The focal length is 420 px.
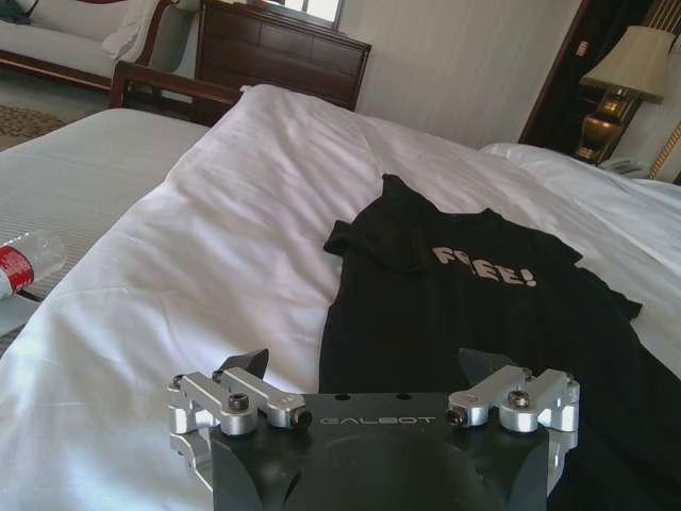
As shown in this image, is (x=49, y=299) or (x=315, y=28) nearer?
(x=49, y=299)

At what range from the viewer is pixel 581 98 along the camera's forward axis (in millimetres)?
3460

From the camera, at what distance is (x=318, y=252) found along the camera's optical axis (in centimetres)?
53.7

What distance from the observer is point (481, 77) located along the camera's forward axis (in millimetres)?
3524

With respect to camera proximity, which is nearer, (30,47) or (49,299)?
(49,299)

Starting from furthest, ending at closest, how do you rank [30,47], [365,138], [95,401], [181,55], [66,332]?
1. [181,55]
2. [30,47]
3. [365,138]
4. [66,332]
5. [95,401]

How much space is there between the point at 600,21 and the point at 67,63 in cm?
382.2

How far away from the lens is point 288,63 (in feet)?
9.609

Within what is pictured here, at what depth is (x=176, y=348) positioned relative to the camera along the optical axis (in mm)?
308

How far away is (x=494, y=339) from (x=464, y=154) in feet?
3.771

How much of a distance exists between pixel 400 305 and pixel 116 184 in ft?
2.585

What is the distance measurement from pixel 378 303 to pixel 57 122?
9.133 ft

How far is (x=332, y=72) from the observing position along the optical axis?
298.8 cm

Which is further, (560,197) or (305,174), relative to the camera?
(560,197)

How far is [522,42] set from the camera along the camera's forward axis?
341.4 centimetres

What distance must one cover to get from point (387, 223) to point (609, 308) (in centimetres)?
34.0

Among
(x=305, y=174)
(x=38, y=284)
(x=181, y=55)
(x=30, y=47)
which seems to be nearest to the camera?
(x=38, y=284)

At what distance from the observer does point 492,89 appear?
11.733 ft

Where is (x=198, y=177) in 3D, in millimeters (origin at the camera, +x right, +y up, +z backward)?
(-226, 132, -656)

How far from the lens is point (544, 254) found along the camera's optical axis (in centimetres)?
75.0

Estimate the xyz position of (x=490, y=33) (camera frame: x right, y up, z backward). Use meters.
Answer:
(1.192, 1.847, -3.369)

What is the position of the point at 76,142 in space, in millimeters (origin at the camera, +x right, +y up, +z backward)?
(-712, 319, -1109)

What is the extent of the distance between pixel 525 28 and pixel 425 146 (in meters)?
2.785
